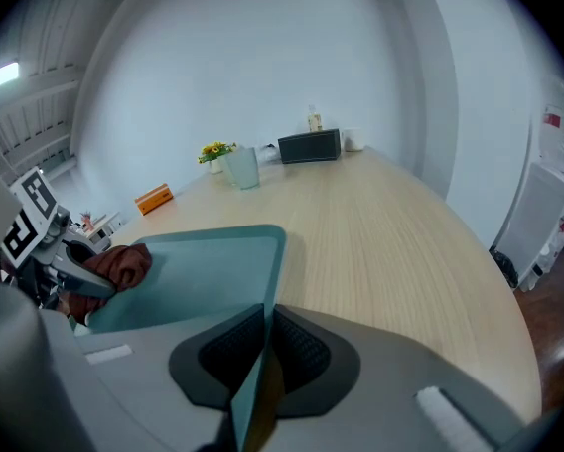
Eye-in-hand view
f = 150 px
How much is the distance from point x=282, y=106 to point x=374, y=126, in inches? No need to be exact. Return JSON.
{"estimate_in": 19}
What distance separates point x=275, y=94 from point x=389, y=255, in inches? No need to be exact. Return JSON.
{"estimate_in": 35}
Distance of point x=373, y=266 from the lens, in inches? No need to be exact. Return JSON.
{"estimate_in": 5}
